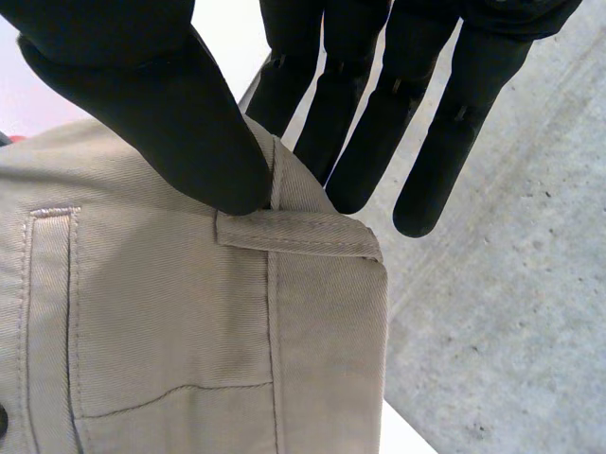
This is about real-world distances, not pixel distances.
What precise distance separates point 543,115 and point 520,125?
3.4 centimetres

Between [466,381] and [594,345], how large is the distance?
0.180m

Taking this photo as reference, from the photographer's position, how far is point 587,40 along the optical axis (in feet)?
1.859

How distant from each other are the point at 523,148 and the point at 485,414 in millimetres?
419

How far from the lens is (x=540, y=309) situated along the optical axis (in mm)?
547

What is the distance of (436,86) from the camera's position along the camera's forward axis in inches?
26.59

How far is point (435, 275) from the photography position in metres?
0.627

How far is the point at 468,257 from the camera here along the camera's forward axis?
60.6 cm

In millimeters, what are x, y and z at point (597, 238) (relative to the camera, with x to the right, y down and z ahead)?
(424, 21, 526)

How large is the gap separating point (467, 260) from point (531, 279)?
0.307 ft

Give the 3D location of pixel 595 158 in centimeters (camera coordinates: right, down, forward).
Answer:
(43.3, -9.6, 54.1)

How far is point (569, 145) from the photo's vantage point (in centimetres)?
55.9

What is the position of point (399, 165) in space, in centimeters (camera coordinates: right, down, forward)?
(18.2, -10.6, 68.4)

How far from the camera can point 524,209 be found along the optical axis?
22.74 inches

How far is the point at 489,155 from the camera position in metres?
0.614

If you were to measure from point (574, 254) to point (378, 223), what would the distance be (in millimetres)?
299

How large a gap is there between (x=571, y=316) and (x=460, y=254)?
0.558 feet

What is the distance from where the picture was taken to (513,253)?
575 mm
